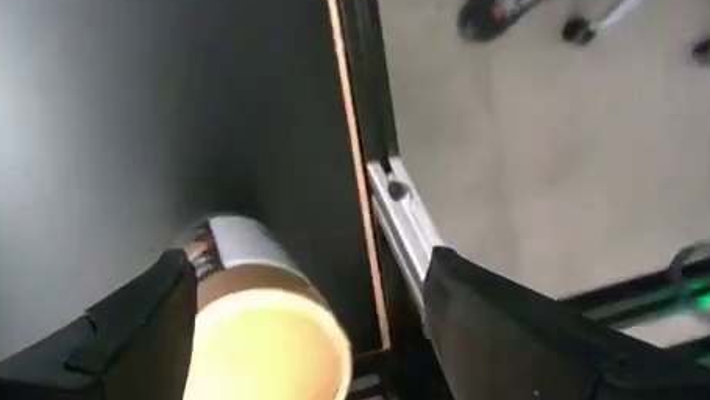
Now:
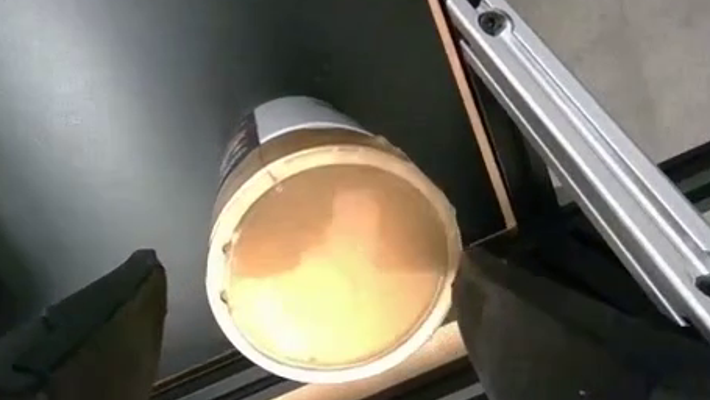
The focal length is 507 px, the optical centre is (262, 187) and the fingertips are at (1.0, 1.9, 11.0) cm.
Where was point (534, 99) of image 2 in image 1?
[418, 260]
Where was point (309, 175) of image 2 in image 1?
[259, 313]
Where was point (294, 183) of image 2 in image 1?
[248, 316]
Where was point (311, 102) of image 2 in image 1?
[257, 228]
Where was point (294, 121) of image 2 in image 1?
[250, 251]
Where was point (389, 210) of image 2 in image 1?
[308, 349]
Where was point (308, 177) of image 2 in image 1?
[258, 314]
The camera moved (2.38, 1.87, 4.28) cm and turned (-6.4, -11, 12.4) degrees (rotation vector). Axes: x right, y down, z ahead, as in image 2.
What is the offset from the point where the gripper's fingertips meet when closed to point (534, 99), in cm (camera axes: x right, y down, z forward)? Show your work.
In image 1: (418, 260)
Lens distortion: small
Without the rotation = (418, 260) rotated by (6.4, 11, -12.4) degrees = (538, 158)
Parallax in y = 158 − 99 = 59 px
Pixels from centre = 158 − 187 = -29 px
Depth = (focal length × move down − pixels from centre × move ahead) / parallax = (507 × 1.87 − (-29) × 4.28) / 59 = (948.09 − (-124.12)) / 59 = 1072.21 / 59 = 18.2 cm
Right of the camera = (x − centre x) × depth / focal length = (534 − 262) × 18.2 / 507 = 9.8 cm
Down from the camera = (y − centre y) × depth / focal length = (99 − 187) × 18.2 / 507 = -3.2 cm
From the fingertips = (right, down, depth) − fingertips = (9.8, -3.2, 18.2) − (1.0, 1.9, 11.0) = (8.8, -5.1, 7.2) cm
Between the fingers? no
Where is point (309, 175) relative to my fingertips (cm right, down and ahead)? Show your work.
In image 1: (259, 313)
Lens distortion: small
Without the rotation = (259, 313) rotated by (6.4, 11, -12.4) degrees = (377, 244)
Parallax in y = 244 − 175 = 69 px
Pixels from centre = 244 − 187 = 57 px
Depth = (focal length × move down − pixels from centre × move ahead) / parallax = (507 × 1.87 − 57 × 4.28) / 69 = (948.09 − 243.96) / 69 = 704.13 / 69 = 10.2 cm
Right of the camera = (x − centre x) × depth / focal length = (309 − 262) × 10.2 / 507 = 0.9 cm
Down from the camera = (y − centre y) × depth / focal length = (175 − 187) × 10.2 / 507 = -0.2 cm
From the fingertips = (right, down, depth) − fingertips = (0.9, -0.2, 10.2) − (1.0, 1.9, 11.0) = (-0.1, -2.1, -0.8) cm
Between the fingers? no
